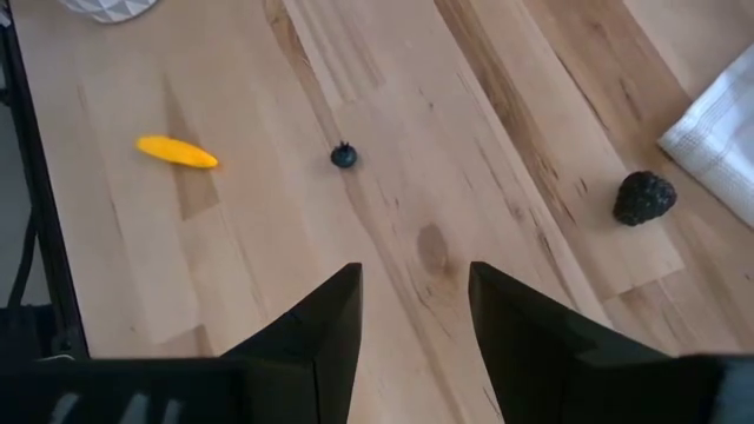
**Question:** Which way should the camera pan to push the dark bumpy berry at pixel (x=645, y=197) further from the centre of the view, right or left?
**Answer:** Left

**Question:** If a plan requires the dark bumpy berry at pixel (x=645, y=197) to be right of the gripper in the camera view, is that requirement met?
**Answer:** Yes

